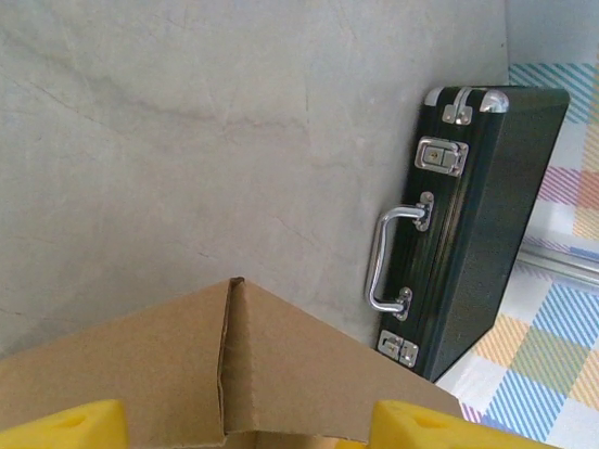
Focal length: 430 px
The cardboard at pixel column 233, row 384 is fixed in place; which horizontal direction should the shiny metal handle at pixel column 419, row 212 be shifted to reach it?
Left
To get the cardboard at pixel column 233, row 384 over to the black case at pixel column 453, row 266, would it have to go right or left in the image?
Right
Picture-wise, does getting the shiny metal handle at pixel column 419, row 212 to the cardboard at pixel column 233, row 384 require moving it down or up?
Down
